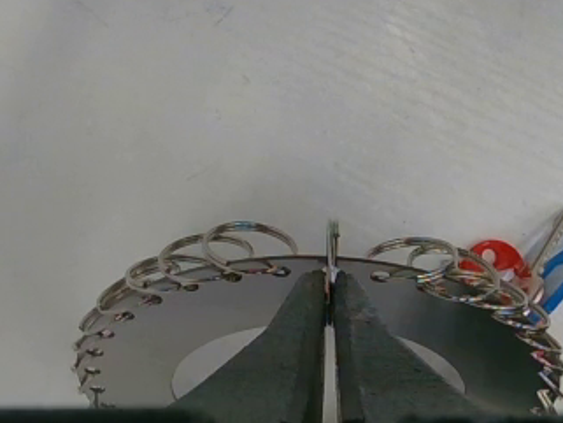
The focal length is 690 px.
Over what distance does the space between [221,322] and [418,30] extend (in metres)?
0.122

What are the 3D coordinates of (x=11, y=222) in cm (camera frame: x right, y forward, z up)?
(-9.8, 25.8, -0.4)

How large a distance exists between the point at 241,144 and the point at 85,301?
0.081m

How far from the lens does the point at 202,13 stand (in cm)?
24.3

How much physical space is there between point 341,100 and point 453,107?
0.039m

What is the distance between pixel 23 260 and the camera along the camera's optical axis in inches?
10.18

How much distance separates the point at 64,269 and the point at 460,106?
0.154 meters

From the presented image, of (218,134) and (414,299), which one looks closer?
(414,299)

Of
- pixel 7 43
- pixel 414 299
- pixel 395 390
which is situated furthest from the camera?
pixel 7 43

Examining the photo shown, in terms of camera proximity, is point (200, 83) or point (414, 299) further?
point (200, 83)

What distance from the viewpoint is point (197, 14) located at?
0.243m

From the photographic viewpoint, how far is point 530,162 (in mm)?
234

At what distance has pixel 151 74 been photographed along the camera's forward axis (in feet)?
0.809

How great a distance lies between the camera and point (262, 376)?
91mm

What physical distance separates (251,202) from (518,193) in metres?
0.094

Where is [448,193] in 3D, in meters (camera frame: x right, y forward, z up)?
(0.059, 0.238, 0.006)

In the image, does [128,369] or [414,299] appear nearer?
[414,299]

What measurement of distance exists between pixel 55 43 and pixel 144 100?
38 millimetres

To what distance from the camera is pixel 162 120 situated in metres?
0.248

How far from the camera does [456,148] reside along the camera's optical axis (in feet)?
0.776

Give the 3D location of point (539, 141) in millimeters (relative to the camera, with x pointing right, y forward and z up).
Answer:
(90, 233, 24)

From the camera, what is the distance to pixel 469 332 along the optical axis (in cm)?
18.0

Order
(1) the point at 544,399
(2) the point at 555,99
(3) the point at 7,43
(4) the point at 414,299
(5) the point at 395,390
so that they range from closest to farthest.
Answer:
(5) the point at 395,390 → (4) the point at 414,299 → (1) the point at 544,399 → (2) the point at 555,99 → (3) the point at 7,43
